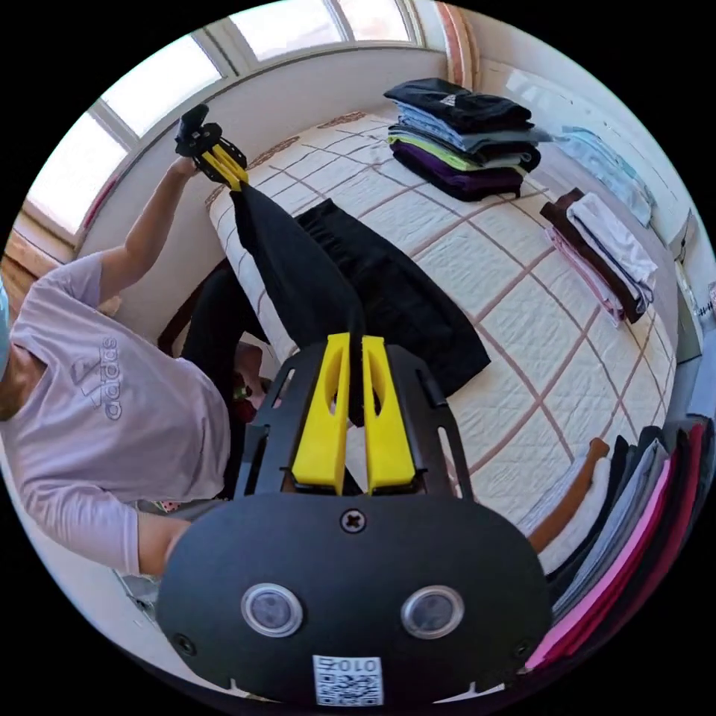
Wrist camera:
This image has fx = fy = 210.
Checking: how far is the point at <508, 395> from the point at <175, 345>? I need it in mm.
about 2032 millimetres
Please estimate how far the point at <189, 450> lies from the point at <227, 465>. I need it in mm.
about 112 millimetres
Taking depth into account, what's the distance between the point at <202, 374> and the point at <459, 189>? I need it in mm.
about 789 millimetres
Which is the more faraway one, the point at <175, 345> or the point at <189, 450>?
the point at <175, 345>
